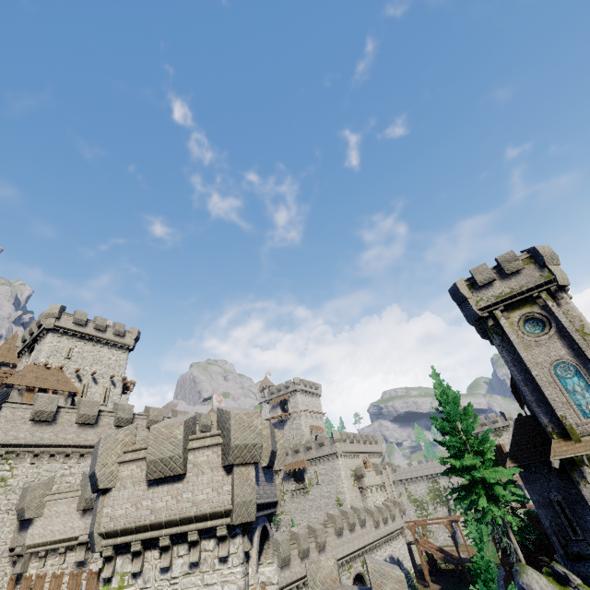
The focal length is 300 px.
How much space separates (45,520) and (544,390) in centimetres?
3406

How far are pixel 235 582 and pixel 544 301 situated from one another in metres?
26.8

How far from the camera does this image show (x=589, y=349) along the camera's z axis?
66.1ft

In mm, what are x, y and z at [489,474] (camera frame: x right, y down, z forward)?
(13146, 12147, 19984)

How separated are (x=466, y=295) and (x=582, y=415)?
10903 mm

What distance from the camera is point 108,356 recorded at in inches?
1598

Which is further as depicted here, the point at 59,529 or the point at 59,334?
the point at 59,334

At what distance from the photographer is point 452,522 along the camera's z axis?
47250 mm

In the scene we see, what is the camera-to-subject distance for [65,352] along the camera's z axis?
36.8m

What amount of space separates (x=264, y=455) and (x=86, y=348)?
3667 centimetres

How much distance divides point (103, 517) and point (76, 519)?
1243cm

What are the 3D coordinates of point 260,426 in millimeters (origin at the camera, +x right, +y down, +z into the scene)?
(-1387, 5271, 11836)

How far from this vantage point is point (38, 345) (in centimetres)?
3728

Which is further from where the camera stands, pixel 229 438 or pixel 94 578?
pixel 94 578

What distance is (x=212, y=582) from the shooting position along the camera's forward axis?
955cm

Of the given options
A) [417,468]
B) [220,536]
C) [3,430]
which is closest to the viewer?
[220,536]

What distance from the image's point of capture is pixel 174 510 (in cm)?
1035

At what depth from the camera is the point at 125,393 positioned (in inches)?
1768

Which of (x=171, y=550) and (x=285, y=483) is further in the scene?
(x=285, y=483)

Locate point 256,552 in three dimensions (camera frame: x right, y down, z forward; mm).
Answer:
(-1376, 9267, 10609)

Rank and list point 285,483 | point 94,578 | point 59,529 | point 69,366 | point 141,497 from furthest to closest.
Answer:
point 285,483, point 69,366, point 59,529, point 94,578, point 141,497

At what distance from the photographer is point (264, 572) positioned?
1248cm

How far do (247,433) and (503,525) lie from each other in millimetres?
23015
